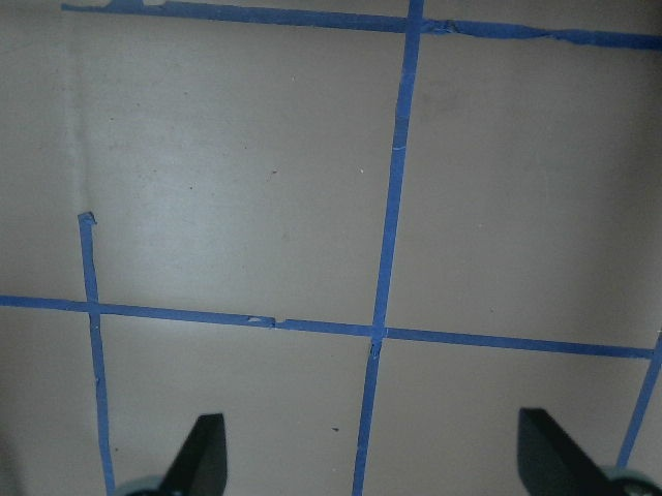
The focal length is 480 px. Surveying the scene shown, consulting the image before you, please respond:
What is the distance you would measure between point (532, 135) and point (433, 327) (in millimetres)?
170

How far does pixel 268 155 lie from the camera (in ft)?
1.196

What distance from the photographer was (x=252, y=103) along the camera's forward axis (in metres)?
0.353

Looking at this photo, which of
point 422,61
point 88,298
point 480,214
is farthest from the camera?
point 88,298

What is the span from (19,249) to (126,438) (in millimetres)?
200

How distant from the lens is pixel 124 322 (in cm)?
41.5

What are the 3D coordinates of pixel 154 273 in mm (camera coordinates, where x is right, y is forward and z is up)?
(-151, 399, -22)

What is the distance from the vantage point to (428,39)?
0.334 metres

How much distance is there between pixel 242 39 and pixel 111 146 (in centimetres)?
13.0

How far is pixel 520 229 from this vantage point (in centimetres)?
37.5

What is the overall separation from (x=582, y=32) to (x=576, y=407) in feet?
1.013

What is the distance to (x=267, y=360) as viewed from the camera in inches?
16.57

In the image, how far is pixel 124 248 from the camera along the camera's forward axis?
393 mm

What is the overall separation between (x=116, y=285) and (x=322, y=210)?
0.187 m

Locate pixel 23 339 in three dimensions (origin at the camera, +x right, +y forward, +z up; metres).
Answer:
(-0.278, 0.425, -0.082)

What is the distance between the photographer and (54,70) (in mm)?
351

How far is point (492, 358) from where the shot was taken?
0.411m

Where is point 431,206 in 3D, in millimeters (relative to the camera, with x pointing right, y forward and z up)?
(75, 372, 32)

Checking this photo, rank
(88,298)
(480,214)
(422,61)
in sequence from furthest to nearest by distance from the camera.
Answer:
1. (88,298)
2. (480,214)
3. (422,61)

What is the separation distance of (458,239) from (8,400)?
437mm

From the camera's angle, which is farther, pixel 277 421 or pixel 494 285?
pixel 277 421

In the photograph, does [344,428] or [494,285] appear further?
[344,428]

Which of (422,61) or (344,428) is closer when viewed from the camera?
(422,61)
